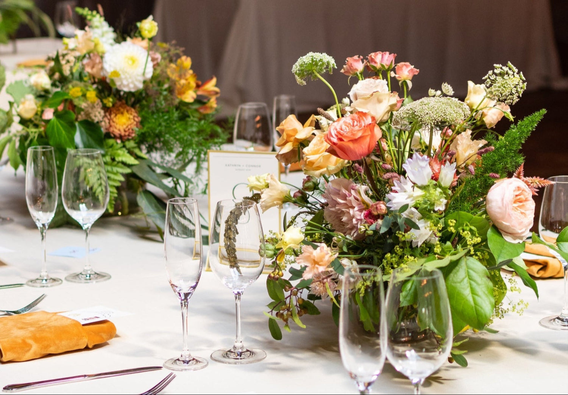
Query: between the folded napkin at x=542, y=262 and the green foliage at x=496, y=162 which is further from camera
Result: The folded napkin is the more distant one.
Query: Seen from the camera, which is farther off, the place card at x=94, y=314 or the green leaf at x=470, y=291?
Result: I'd go with the place card.
Query: Tell me if the floral centerpiece at x=403, y=190 would slide into a 0.5 metres opening without touching the sides. True or false?
Result: True
Query: How long do you think the champagne flute at x=182, y=267 is in m?
Result: My estimate is 0.21 metres.
